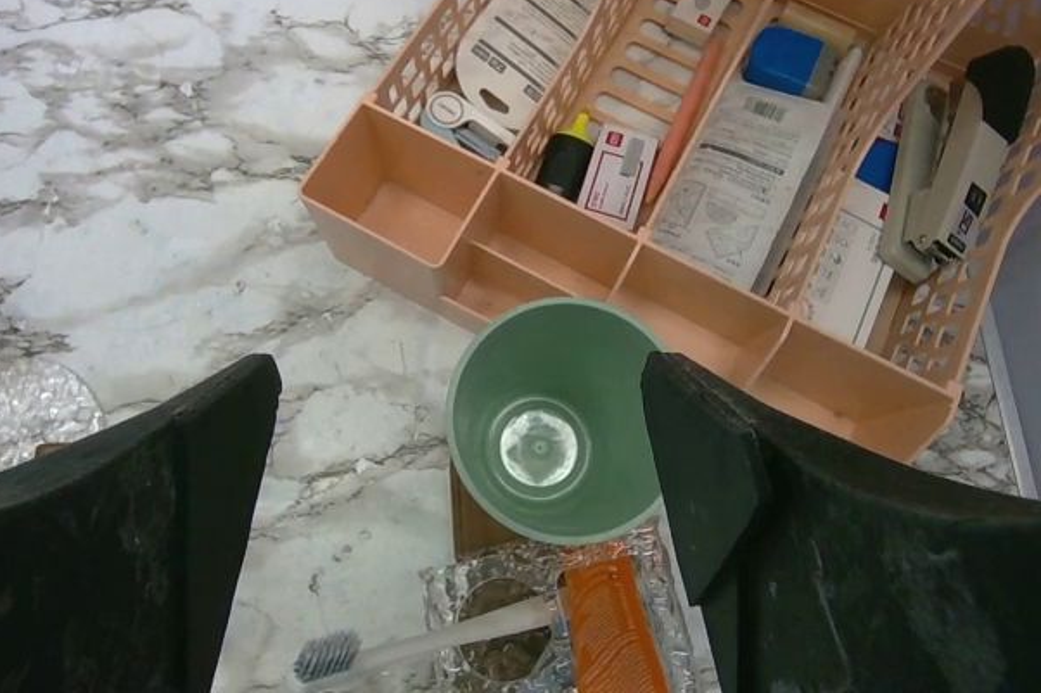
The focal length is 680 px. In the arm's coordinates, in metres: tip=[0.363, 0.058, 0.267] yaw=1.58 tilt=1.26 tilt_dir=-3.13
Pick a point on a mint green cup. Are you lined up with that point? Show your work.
Mint green cup: at (550, 450)
Where the gripper would land if it went straight down: (467, 439)
Offset right in the picture ≈ 0.042 m
Offset up in the picture ≈ 0.012 m
Picture right, in the arm's axes = (cos(yaw), sin(yaw)) = (cos(1.58), sin(1.58)) = (-0.009, 1.000)
Picture up, in the arm's axes = (-sin(yaw), cos(yaw)) = (-1.000, -0.009)
Move = offset right * picture right + offset up * picture up = 0.042 * (-0.009, 1.000) + 0.012 * (-1.000, -0.009) = (-0.012, 0.042) m
New position = tip + move = (0.363, 0.058) + (-0.012, 0.042) = (0.351, 0.100) m
Distance to move = sqrt((-0.012)^2 + 0.042^2) = 0.044 m
Lined up (within 0.02 m)? 0.044 >= 0.02, so no
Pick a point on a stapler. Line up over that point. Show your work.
Stapler: at (962, 130)
Where the gripper would land if it went straight down: (467, 439)
Offset right in the picture ≈ 0.282 m
Offset up in the picture ≈ 0.181 m
Picture right, in the arm's axes = (cos(yaw), sin(yaw)) = (cos(1.58), sin(1.58)) = (-0.009, 1.000)
Picture up, in the arm's axes = (-sin(yaw), cos(yaw)) = (-1.000, -0.009)
Move = offset right * picture right + offset up * picture up = 0.282 * (-0.009, 1.000) + 0.181 * (-1.000, -0.009) = (-0.184, 0.280) m
New position = tip + move = (0.363, 0.058) + (-0.184, 0.280) = (0.179, 0.338) m
Distance to move = sqrt((-0.184)^2 + 0.280^2) = 0.335 m
Lined up to begin with (within 0.02 m)? 0.335 >= 0.02, so no
